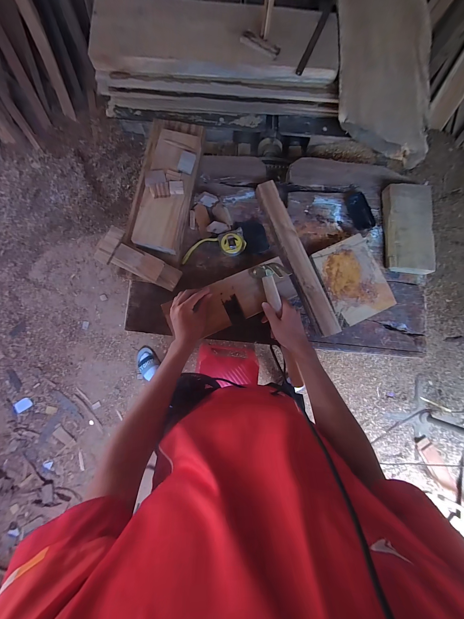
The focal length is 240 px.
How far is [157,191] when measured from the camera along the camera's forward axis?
1.861 ft

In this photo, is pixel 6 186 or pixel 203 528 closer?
pixel 203 528

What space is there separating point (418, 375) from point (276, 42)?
1800mm

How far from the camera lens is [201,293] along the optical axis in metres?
0.545

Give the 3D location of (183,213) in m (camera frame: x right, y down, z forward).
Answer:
(-0.121, -0.242, 0.591)

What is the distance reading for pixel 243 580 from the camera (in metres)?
0.188

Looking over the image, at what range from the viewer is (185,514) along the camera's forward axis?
25.0cm

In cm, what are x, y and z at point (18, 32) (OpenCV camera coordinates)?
(-121.3, -156.9, 133.7)

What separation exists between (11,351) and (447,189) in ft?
10.020

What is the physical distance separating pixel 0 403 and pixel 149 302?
1379 mm

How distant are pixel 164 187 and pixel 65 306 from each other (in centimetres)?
120.4

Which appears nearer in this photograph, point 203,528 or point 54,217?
point 203,528

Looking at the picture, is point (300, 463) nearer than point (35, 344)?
Yes

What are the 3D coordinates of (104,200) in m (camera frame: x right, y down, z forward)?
(-0.795, -0.680, 1.468)

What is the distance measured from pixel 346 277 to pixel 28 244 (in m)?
1.756

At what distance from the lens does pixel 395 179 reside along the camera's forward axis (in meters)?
0.729

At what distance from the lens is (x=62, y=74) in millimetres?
1412

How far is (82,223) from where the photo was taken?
1464mm

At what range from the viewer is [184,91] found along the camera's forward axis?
76.0cm

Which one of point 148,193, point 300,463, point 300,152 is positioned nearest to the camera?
point 300,463

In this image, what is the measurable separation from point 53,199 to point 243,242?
149.9cm

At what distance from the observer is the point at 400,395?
1461 mm

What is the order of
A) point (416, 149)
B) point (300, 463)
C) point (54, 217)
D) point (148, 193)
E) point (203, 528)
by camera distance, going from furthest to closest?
1. point (54, 217)
2. point (416, 149)
3. point (148, 193)
4. point (300, 463)
5. point (203, 528)
